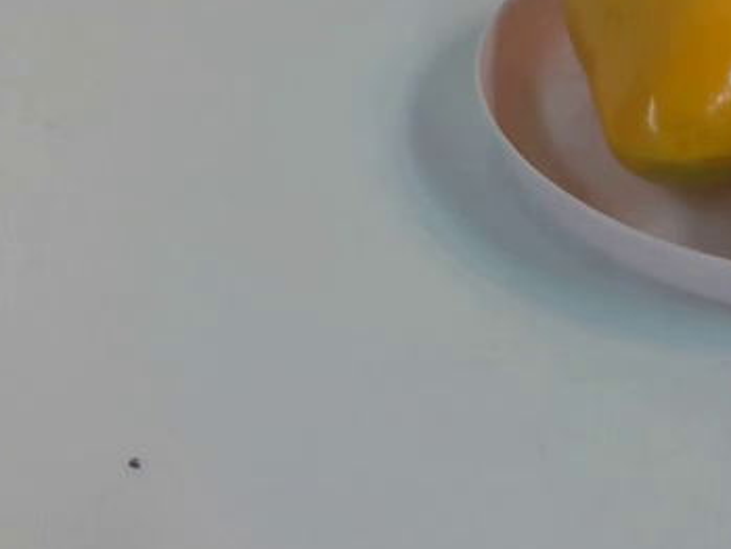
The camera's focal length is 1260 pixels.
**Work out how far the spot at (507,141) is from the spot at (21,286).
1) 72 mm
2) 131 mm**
2

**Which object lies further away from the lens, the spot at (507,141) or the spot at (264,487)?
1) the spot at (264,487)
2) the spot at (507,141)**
2

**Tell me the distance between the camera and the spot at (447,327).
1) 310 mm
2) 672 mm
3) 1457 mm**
1

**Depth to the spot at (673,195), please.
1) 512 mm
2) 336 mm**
2

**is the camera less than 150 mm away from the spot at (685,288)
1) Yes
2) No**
2

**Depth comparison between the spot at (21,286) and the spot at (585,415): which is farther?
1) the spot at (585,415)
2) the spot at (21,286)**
2

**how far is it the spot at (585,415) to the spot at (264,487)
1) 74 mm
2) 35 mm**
1

